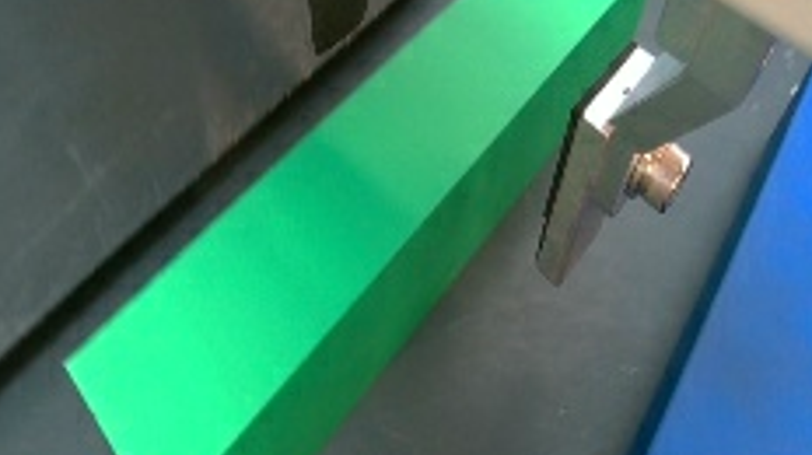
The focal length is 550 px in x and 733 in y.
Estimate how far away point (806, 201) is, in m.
0.135
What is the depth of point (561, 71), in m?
0.164
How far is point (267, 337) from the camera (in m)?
0.117
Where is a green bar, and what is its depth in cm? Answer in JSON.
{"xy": [232, 369], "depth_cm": 11.4}
